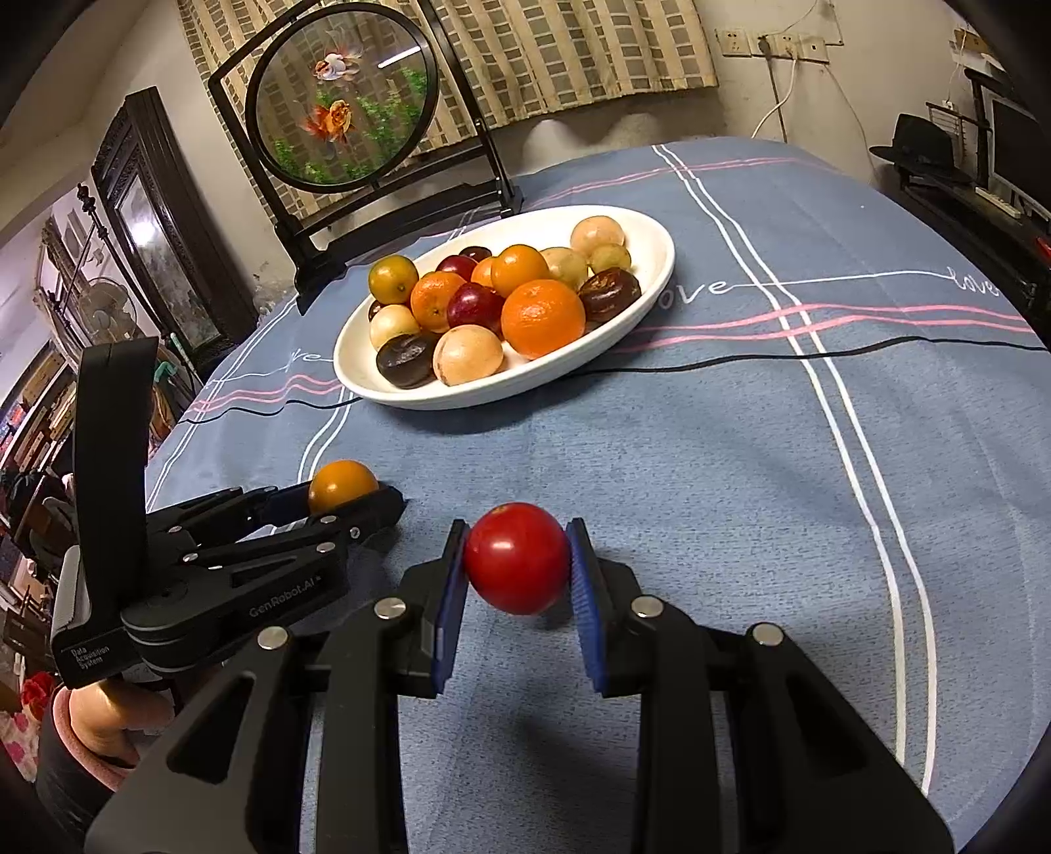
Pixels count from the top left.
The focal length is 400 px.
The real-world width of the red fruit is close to 2.9 cm.
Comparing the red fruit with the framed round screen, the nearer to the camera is the red fruit.
